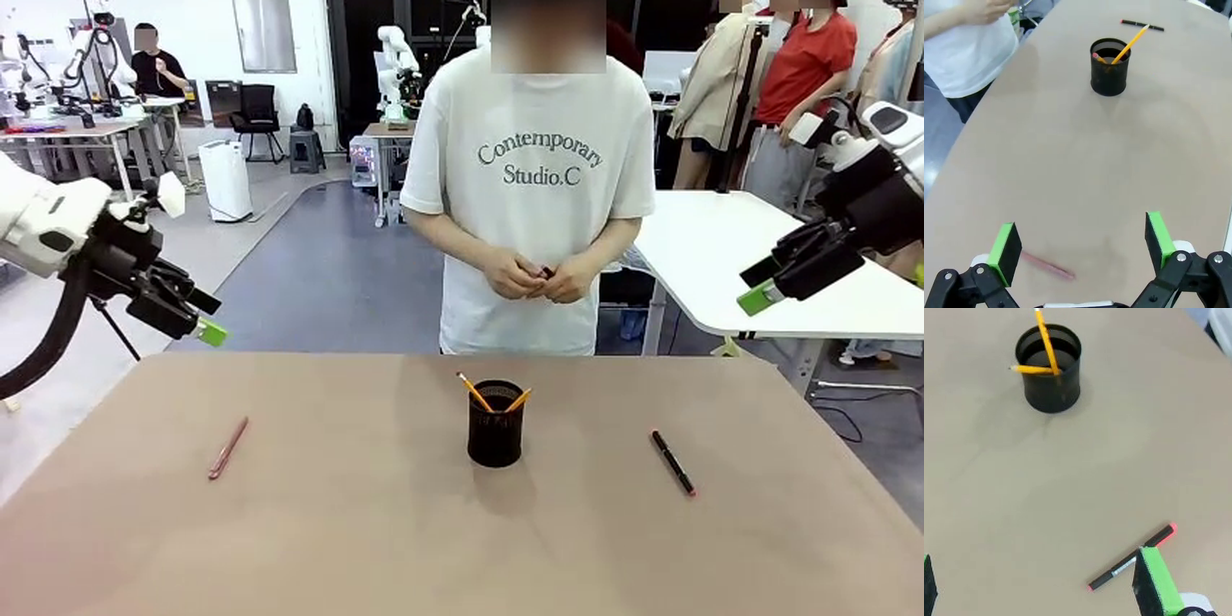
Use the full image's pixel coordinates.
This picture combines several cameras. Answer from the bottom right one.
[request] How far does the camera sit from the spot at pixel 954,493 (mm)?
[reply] 489
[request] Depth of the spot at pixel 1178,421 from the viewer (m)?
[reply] 0.530
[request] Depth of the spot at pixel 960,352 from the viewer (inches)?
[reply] 22.3
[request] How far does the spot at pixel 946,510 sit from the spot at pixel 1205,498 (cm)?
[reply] 34.9
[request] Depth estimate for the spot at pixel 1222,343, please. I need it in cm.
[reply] 70.5
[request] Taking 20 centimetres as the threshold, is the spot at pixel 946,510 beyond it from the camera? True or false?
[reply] true
